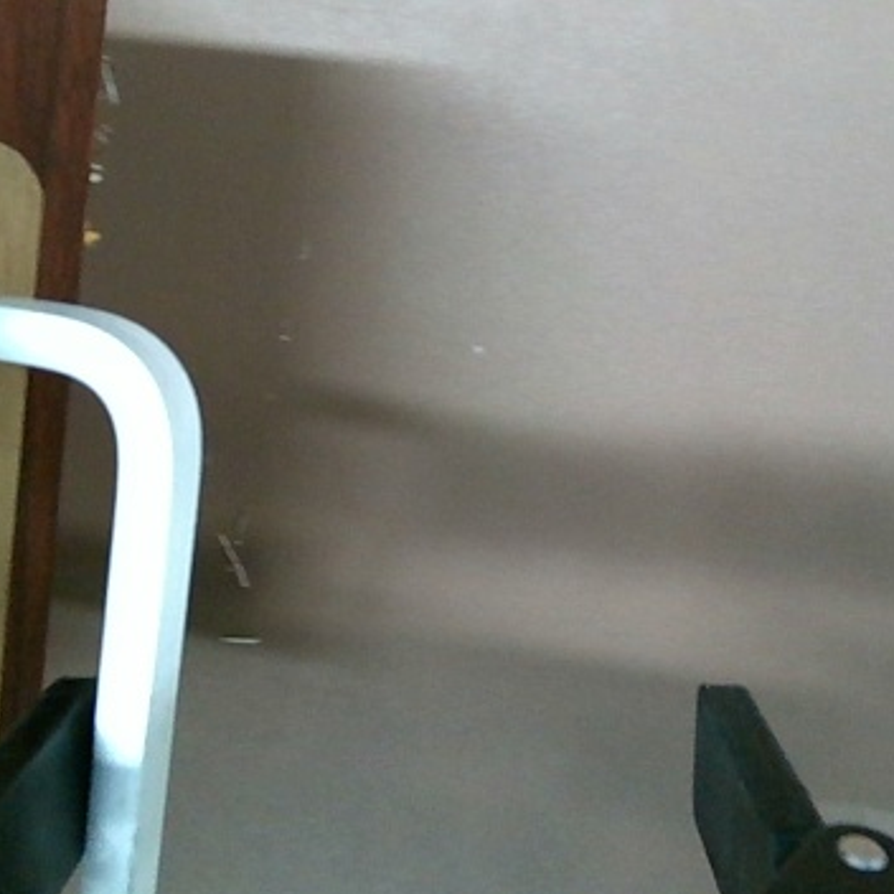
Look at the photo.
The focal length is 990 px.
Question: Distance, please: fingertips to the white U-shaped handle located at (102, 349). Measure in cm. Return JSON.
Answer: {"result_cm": 8.0}

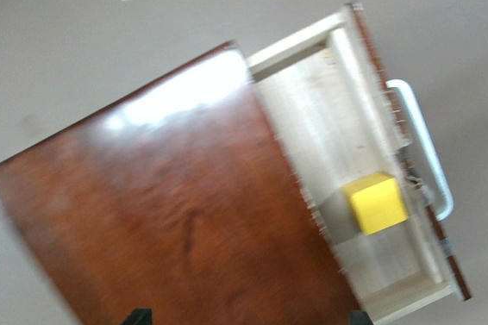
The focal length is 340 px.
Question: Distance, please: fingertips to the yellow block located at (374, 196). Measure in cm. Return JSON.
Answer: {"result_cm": 23.0}

